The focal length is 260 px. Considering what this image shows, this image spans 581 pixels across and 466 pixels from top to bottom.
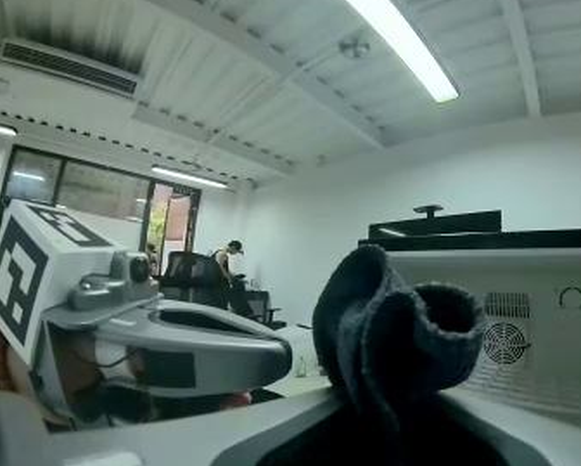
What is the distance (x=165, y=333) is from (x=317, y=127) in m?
3.311

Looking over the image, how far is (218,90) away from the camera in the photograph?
279.5cm

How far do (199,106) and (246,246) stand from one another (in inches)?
97.06

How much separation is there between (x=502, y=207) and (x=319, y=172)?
8.494 ft

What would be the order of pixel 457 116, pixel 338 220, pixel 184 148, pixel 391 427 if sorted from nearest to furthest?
pixel 391 427
pixel 457 116
pixel 338 220
pixel 184 148

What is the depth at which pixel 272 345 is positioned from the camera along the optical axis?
14.2 centimetres

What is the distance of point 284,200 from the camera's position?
172.36 inches

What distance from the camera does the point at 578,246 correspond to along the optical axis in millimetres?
161

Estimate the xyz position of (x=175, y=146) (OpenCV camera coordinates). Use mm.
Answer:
(-1780, -1290, 4083)

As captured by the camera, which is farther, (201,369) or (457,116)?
(457,116)

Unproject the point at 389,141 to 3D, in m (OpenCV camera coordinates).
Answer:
(1.146, -1.155, 2.976)

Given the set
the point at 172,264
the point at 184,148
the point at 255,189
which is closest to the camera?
the point at 172,264

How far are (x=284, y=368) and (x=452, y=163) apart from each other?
2.739 metres

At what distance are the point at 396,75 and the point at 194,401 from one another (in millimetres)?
2577

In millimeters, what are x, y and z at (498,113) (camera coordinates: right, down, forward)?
(1897, -1259, 1894)

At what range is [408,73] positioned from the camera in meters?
1.955

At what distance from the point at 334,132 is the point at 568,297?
10.553 ft

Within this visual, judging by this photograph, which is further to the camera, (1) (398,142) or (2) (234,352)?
(1) (398,142)

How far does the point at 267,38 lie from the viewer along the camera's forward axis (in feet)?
6.489

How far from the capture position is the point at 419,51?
1284 millimetres

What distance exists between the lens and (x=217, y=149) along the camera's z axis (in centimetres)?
385.3

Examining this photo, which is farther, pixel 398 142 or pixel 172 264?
pixel 398 142

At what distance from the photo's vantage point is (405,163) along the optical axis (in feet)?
8.902
